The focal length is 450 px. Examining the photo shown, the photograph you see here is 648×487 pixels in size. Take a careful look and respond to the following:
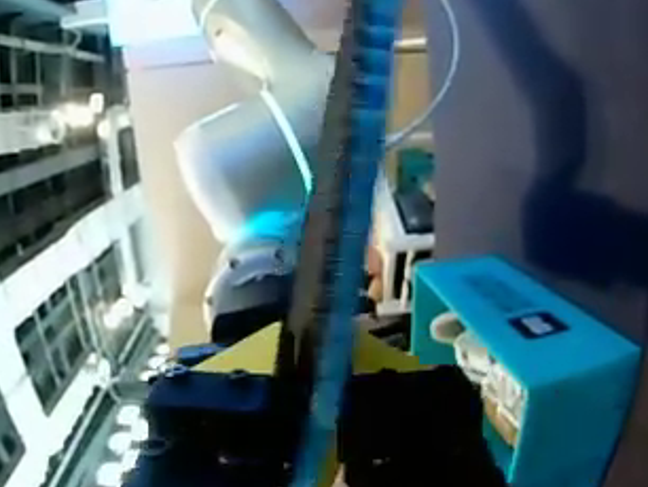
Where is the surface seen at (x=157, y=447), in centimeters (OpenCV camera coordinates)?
(-3.0, 4.0, 7.5)

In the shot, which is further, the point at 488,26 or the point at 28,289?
the point at 28,289

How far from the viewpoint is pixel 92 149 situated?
6124 mm

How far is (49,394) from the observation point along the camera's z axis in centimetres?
492.1

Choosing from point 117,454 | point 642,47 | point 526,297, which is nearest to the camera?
point 642,47

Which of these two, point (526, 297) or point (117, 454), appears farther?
point (117, 454)

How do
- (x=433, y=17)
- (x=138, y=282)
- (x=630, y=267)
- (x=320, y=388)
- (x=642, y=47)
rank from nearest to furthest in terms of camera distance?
(x=320, y=388) < (x=642, y=47) < (x=630, y=267) < (x=433, y=17) < (x=138, y=282)

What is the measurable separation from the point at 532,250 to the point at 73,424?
652.6cm

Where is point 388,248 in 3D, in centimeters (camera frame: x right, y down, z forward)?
(24.4, 2.4, 169.7)

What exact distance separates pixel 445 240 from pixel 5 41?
5927 mm

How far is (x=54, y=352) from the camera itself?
16.887 ft

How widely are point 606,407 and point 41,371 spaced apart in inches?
241.87

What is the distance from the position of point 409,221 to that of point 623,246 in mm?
1352

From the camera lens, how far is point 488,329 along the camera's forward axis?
461 millimetres

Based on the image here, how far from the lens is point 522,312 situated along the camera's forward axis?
0.483 metres

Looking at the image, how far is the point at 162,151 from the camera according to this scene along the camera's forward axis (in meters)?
2.300

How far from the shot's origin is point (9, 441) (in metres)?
3.881

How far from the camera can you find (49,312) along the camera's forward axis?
16.829 ft

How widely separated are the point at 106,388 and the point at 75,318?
1.230 m

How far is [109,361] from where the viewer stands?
6207mm

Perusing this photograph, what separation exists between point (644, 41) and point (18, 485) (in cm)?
567.3

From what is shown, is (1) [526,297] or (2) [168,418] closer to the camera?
(2) [168,418]

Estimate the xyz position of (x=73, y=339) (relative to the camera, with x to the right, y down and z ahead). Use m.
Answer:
(-3.521, 1.534, 5.620)
